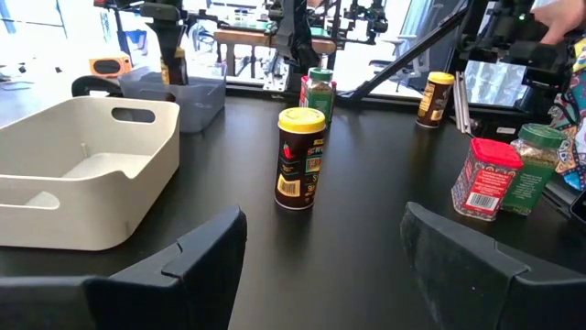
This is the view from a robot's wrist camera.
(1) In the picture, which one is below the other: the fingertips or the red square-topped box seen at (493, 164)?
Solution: The fingertips.
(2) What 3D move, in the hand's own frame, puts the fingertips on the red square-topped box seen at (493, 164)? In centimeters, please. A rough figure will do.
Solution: Right 21 cm, down 5 cm, forward 22 cm.
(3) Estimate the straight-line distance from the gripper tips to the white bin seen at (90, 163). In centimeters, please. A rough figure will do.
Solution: ~42 cm.
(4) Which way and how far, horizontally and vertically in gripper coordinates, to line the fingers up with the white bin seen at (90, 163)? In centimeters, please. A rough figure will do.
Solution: Left 30 cm, down 8 cm.
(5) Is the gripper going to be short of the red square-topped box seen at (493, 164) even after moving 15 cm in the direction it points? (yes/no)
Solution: Yes.
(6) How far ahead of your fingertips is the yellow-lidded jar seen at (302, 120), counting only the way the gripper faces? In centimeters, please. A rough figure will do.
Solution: ~21 cm.
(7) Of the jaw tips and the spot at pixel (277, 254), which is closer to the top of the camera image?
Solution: The jaw tips.
